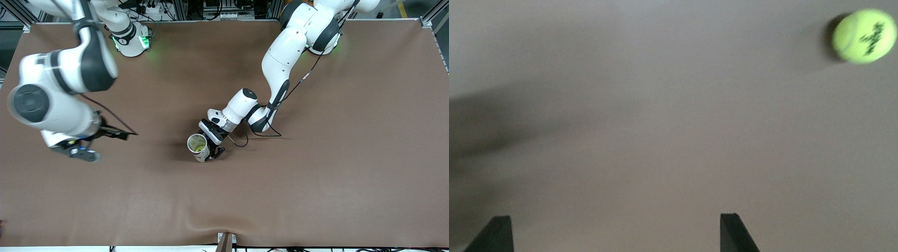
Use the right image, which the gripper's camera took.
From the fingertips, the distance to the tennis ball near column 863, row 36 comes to forty-two centimetres.
